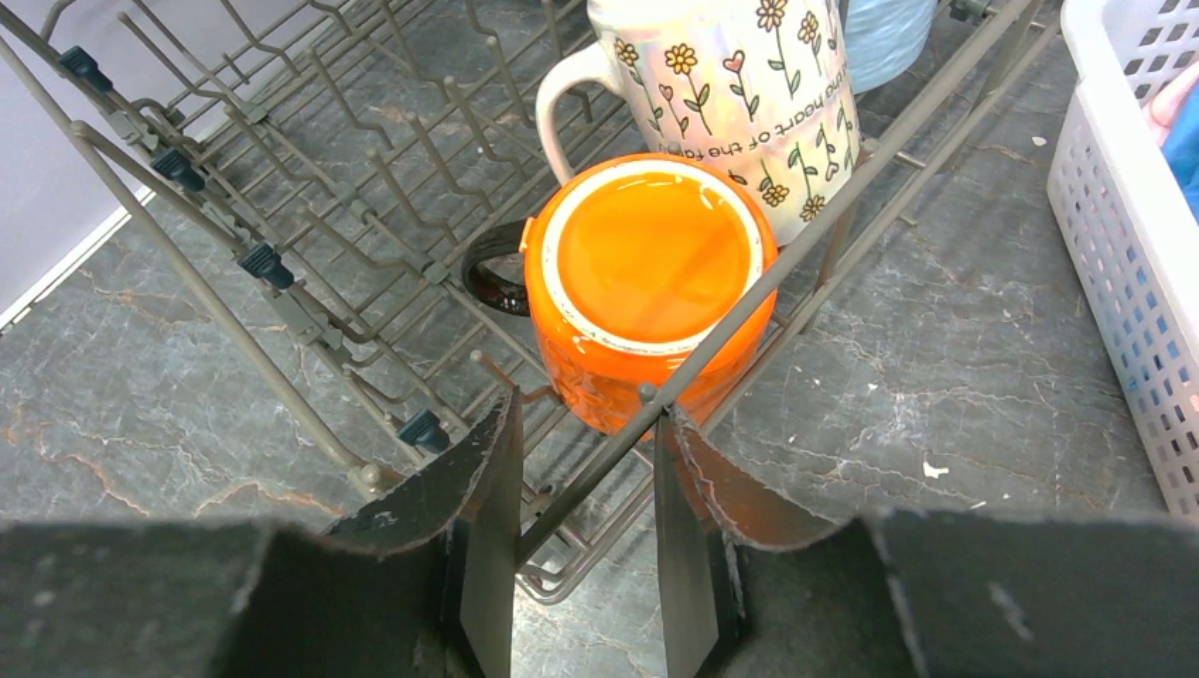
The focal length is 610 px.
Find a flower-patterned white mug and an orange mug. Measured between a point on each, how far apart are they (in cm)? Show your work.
Flower-patterned white mug: at (726, 71), depth ~ 21.6 cm
Orange mug: at (646, 243), depth ~ 19.9 cm
Difference across the image ~ 7.0 cm
Depth difference = 21.6 - 19.9 = 1.7 cm
Distance = sqrt(difference across the image**2 + depth difference**2) = sqrt(7.0**2 + 1.7**2) = 7.2 cm
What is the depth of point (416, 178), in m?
0.393
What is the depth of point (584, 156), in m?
0.380
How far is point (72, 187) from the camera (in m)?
0.439
